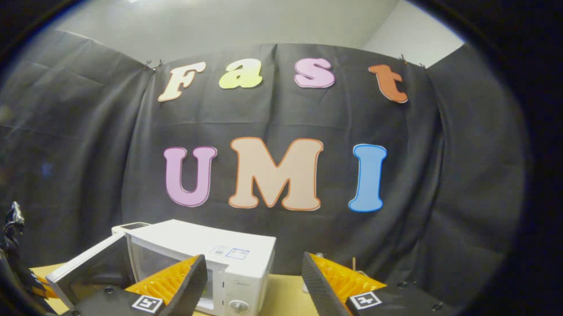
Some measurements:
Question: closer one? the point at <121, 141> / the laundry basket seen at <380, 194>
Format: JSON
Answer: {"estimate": null}

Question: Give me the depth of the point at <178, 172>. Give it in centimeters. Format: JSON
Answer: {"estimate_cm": 74}

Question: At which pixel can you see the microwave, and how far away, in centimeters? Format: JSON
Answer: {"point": [234, 267], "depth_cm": 30}

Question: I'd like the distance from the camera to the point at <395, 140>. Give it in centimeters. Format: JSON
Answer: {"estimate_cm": 69}

